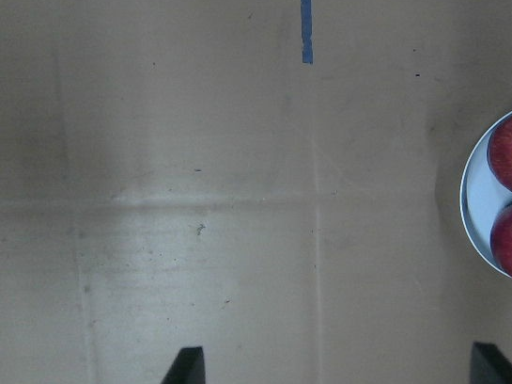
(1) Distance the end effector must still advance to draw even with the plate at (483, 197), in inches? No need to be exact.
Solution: 11 inches
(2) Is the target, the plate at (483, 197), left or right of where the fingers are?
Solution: Right
